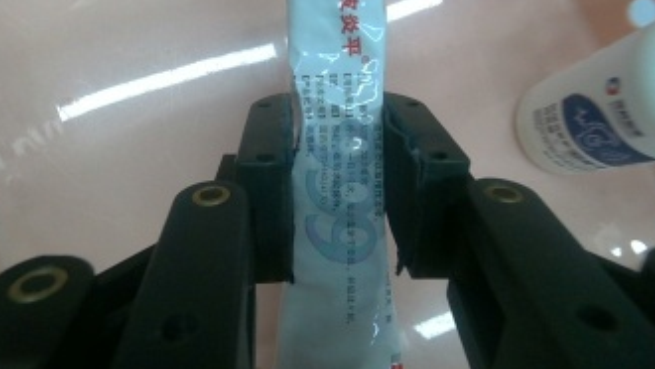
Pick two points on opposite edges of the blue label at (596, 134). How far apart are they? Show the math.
Actual size ≈ 2.1 cm
Endpoints: (562, 102), (629, 164)
Size in the image = √((629 - 562)² + (164 - 102)²) = 91 px
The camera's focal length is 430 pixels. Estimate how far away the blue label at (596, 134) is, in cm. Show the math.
Depth = focal length · actual size / size in the image = 430 · 2.1 / 91 = 9.9 cm
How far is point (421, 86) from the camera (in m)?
0.136
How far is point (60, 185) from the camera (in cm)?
12.6
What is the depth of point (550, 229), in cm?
6.9
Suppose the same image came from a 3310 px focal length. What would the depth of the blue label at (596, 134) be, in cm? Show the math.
Depth = focal length · actual size / size in the image = 3310 · 2.1 / 91 = 76.4 cm
